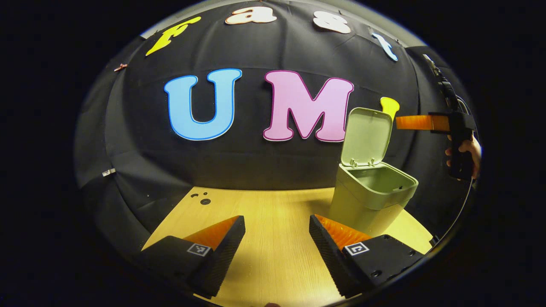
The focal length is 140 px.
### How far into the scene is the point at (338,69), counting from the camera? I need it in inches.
Depth: 14.7 in.

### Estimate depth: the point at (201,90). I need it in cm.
Its depth is about 39.1 cm.

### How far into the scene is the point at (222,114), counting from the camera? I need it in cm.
I'd say 44.1 cm.

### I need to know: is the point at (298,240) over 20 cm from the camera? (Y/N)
Y.

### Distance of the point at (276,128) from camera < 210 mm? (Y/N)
N.

